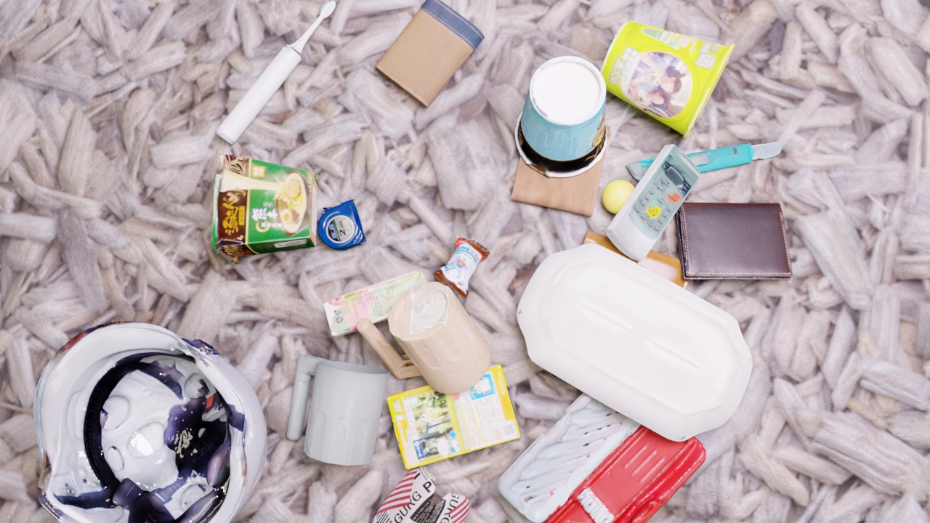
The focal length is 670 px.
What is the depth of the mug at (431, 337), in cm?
74.5
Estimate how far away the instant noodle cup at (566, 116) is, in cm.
74.3
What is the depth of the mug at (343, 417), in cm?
77.2
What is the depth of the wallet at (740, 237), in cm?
77.1
